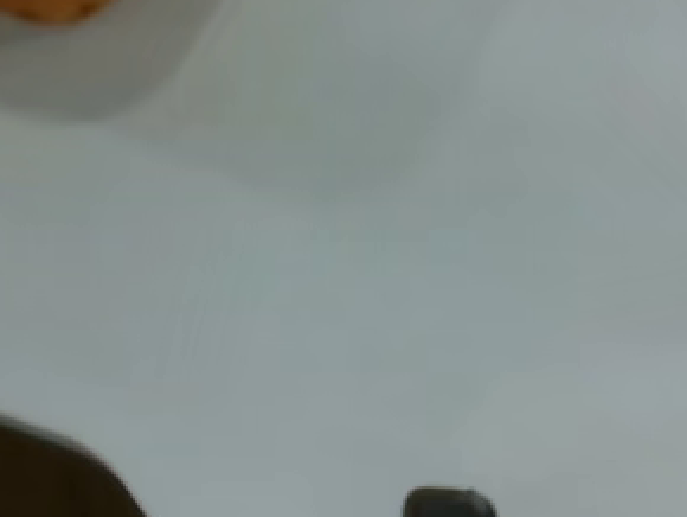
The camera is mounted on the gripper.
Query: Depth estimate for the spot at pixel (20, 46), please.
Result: 18.1 inches.
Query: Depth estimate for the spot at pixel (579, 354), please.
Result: 16.8 inches.
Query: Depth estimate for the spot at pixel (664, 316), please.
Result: 17.0 inches.
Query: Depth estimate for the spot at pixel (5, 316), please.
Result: 17.0 inches.
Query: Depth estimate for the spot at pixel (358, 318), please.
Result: 17.0 inches.
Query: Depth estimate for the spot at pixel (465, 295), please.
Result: 17.1 inches.
